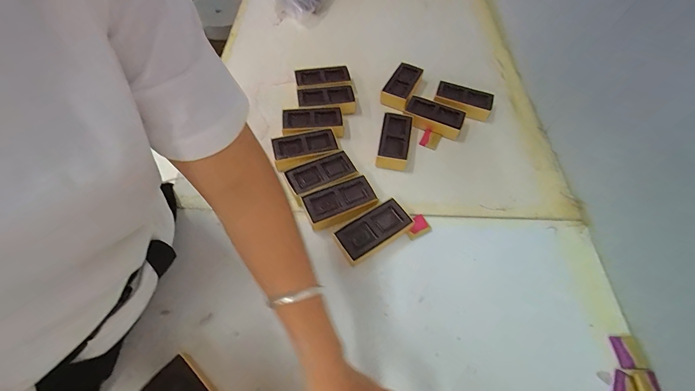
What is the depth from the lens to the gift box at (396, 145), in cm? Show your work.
Edge pixels: (399, 114), (390, 170)
Real size across the view ≈ 10.6 cm
Size in pixels = √((399 - 390)² + (170 - 114)²) = 57 px
Focal length ≈ 310 px
Distance from the camera = focal length · real size / size in pixels = 310 · 10.6 / 57 = 57.6 cm
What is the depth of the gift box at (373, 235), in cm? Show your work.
Edge pixels: (341, 250), (405, 211)
Real size across the view ≈ 11.6 cm
Size in pixels = √((405 - 341)² + (250 - 211)²) = 75 px
Distance from the camera = focal length · real size / size in pixels = 310 · 11.6 / 75 = 47.9 cm
